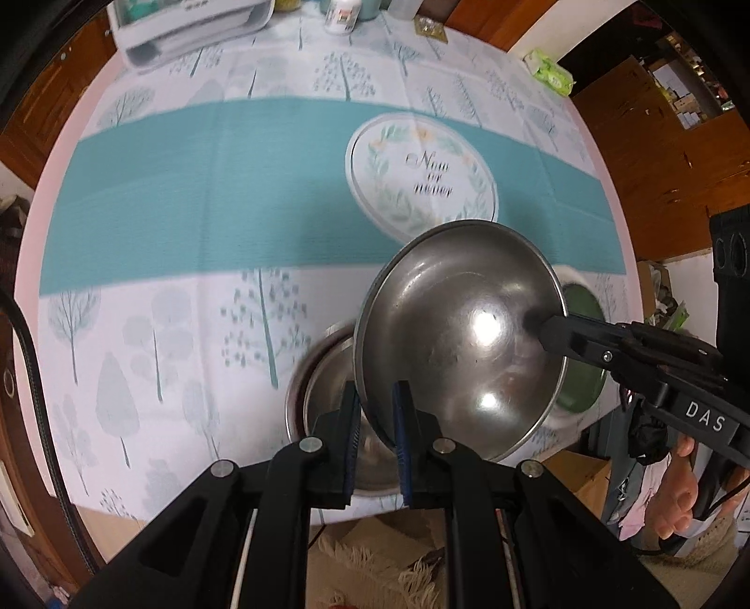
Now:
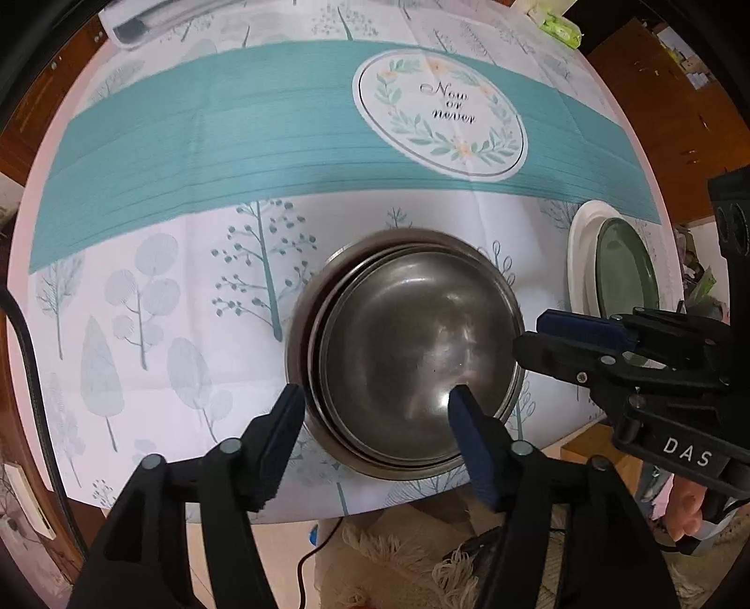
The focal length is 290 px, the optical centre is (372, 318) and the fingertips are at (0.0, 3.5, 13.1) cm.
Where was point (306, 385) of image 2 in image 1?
[301, 427]
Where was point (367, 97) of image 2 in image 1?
[358, 170]
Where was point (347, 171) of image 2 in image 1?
[335, 247]
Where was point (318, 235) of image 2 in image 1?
[308, 304]
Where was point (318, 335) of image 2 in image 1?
[312, 389]
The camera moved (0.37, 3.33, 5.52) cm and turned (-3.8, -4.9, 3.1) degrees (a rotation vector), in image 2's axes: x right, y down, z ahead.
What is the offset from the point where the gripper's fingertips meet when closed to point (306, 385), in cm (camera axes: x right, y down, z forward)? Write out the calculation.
In image 1: (301, 427)
Lens distortion: too large to triangulate
Depth by eye ≈ 13.8 cm
Right of the camera ≈ -3.3 cm
Down from the camera ≈ 3.3 cm
From the fingertips = (right, down, depth) - fingertips = (-3.3, 3.3, 13.8) - (0.0, 3.5, 13.1) = (-3.3, -0.2, 0.7) cm
Between the fingers? maybe
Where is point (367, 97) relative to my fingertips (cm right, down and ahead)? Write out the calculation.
In image 1: (358, 170)
Lens distortion: too large to triangulate
Depth by eye ≈ 21.5 cm
Right of the camera ≈ -0.5 cm
Down from the camera ≈ -20.8 cm
From the fingertips = (right, down, depth) - fingertips = (-0.5, -20.8, 21.5) - (0.0, 3.5, 13.1) = (-0.5, -24.3, 8.4) cm
Between the fingers? no
